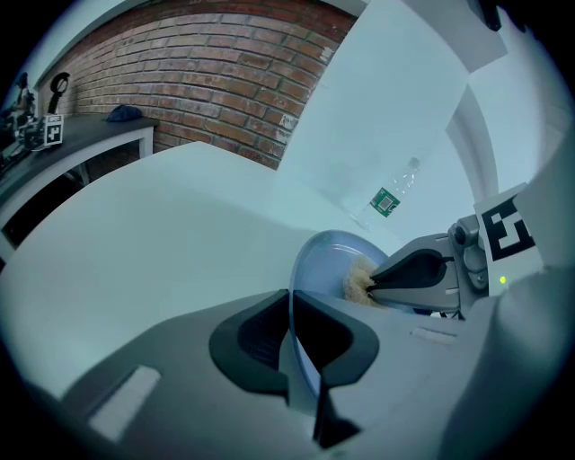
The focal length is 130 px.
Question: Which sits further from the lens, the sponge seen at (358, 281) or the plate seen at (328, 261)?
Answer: the plate

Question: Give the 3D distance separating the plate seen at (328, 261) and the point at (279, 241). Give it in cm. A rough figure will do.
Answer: 7 cm

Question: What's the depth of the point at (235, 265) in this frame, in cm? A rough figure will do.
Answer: 13 cm

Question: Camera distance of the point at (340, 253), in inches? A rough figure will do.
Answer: 7 in

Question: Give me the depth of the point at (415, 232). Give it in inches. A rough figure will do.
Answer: 18 in

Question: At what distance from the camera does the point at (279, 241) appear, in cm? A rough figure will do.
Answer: 19 cm

